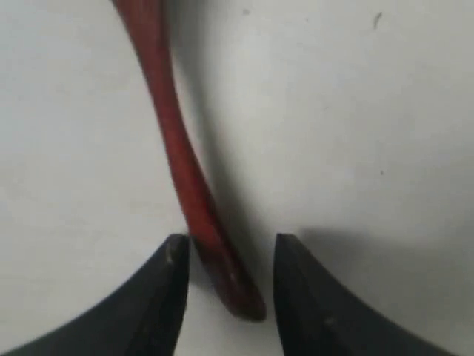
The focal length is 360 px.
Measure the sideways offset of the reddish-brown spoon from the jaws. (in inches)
Looks like 0.9 inches left.
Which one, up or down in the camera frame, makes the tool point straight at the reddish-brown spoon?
Head up to aim at the reddish-brown spoon.
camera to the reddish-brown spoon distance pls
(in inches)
Looks like 3.7 inches.
